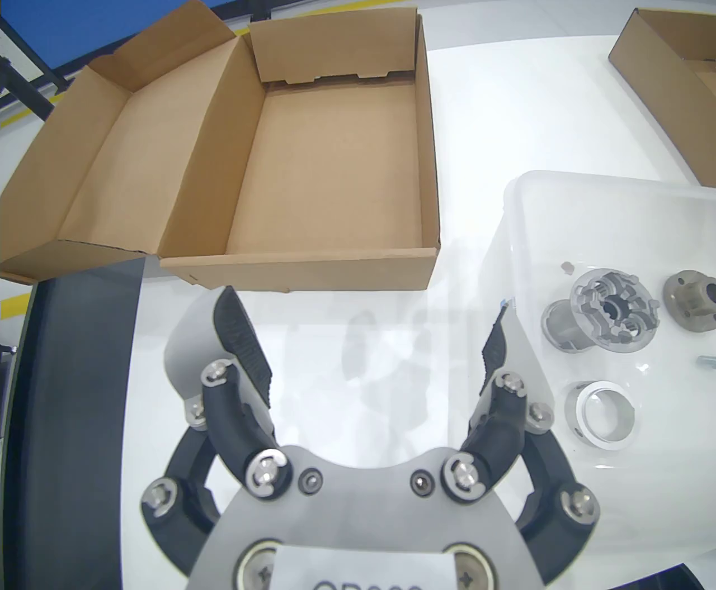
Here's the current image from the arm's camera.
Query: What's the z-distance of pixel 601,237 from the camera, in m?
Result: 0.212
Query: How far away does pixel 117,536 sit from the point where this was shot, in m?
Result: 0.213
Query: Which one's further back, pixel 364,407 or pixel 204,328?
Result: pixel 364,407
